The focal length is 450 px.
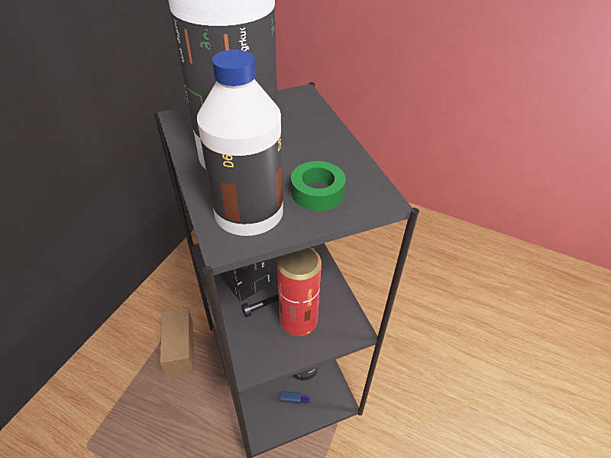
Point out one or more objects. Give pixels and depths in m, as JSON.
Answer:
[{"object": "box", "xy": [176, 342], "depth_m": 0.822}, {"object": "plug", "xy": [293, 397], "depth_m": 0.791}, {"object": "bottle", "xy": [241, 147], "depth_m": 0.337}, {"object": "can", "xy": [299, 291], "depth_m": 0.533}]

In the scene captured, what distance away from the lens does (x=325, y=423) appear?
77.3 centimetres

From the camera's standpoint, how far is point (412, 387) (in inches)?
32.73

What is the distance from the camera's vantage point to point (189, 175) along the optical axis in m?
0.46

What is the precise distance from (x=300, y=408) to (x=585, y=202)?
0.73m

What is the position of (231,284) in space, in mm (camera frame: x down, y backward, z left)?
(80, -644, 106)

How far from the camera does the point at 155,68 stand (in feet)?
3.43

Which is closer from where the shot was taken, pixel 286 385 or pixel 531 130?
pixel 286 385

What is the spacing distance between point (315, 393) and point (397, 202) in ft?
1.62

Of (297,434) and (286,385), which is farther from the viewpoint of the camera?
(286,385)

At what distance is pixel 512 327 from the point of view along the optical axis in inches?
36.40

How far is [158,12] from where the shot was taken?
99.7 cm

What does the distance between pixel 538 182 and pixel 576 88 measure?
0.22m

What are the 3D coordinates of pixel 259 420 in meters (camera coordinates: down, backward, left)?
(0.332, -0.774, 0.080)

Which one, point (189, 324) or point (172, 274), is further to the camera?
point (172, 274)

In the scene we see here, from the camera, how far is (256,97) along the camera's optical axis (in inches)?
13.05

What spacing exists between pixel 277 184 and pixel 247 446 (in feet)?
1.59

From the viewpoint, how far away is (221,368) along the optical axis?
849mm
